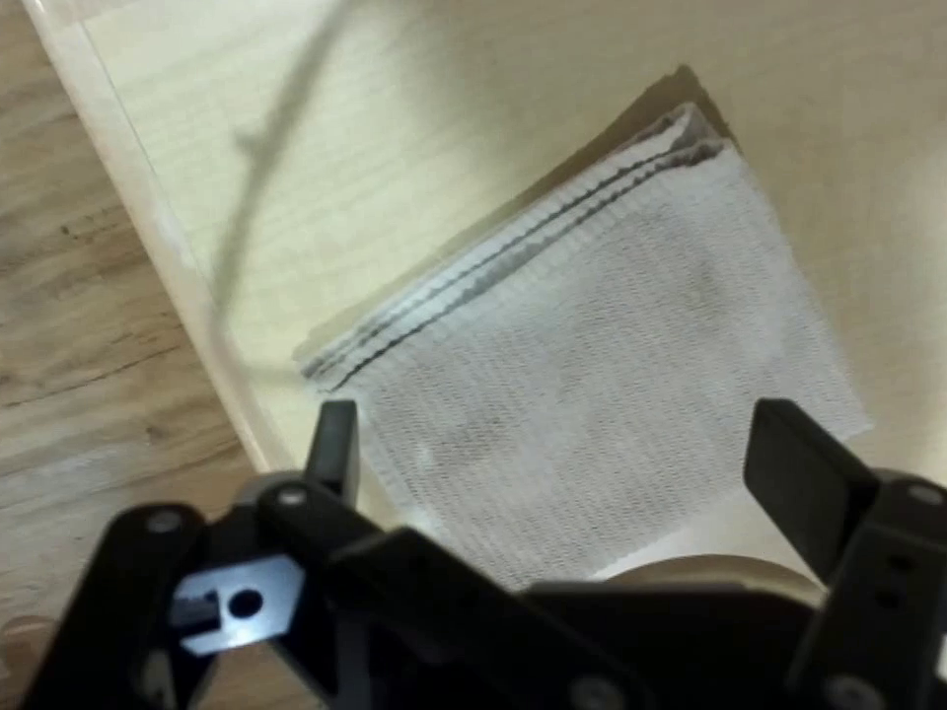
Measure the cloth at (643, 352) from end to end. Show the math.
Actual size: about 21.4 cm
Endpoints: (402, 514), (791, 254)
Size in pixels = sqrt((791 - 402)^2 + (514 - 254)^2) = 468 px
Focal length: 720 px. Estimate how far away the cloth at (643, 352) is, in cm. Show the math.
Depth = focal length * actual size / size in pixels = 720 * 21.4 / 468 = 32.9 cm
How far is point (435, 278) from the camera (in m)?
0.322
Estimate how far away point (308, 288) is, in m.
0.329
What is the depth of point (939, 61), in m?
0.297
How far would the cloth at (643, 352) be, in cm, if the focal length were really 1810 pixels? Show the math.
Depth = focal length * actual size / size in pixels = 1810 * 21.4 / 468 = 82.8 cm
